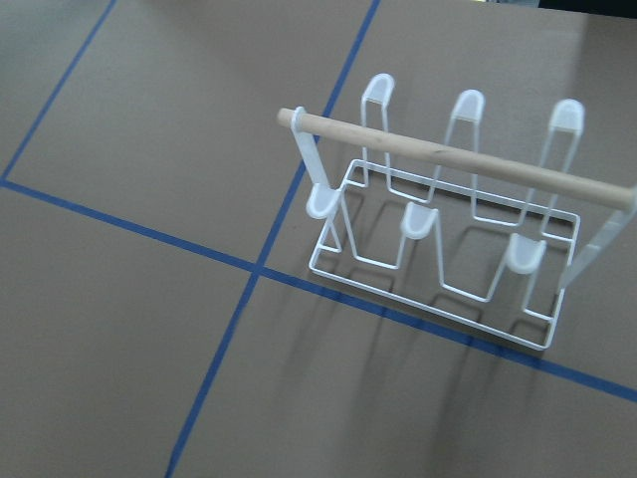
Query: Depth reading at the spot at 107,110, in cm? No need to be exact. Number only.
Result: 62
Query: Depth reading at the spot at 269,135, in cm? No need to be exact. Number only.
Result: 55
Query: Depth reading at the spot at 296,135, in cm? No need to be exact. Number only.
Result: 34
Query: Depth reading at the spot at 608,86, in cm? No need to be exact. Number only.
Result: 48
